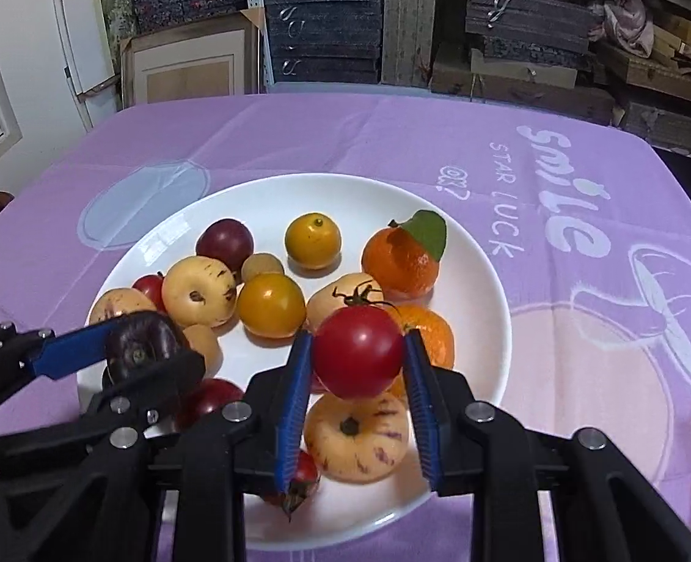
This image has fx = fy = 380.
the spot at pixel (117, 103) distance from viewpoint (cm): 124.7
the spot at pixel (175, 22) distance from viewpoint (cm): 111.3
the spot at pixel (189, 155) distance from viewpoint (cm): 41.4
